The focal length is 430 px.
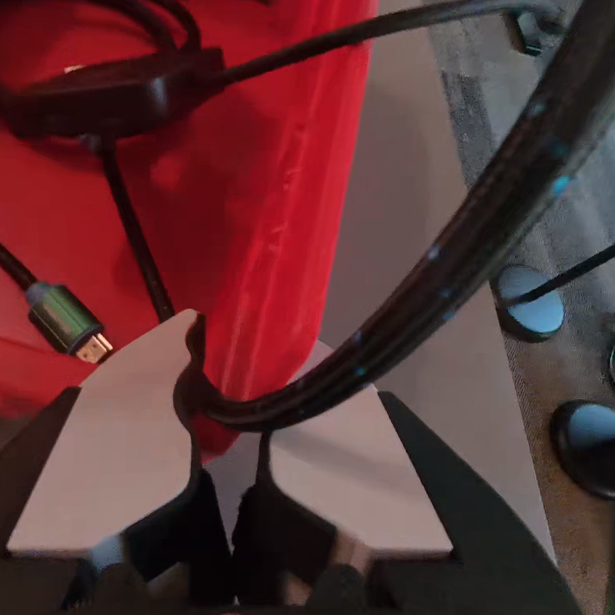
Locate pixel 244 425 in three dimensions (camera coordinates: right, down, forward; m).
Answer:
(-0.013, 0.023, 0.081)

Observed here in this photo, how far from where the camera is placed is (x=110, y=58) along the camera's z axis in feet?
0.742

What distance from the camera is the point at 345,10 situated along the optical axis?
16.8 cm

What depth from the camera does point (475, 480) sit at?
7.9cm

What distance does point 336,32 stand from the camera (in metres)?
0.138

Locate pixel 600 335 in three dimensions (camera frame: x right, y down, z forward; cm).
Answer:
(82.6, 9.5, 142.7)

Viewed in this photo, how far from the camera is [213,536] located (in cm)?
14.1

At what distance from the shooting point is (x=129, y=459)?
71 mm

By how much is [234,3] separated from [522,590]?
12.38 inches

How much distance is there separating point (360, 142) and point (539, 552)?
9.84 inches

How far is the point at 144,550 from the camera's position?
6.1 centimetres

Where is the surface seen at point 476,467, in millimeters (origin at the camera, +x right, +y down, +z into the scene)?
(74, 74, 206)

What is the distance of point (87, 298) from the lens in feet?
0.553

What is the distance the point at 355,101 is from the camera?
132 mm
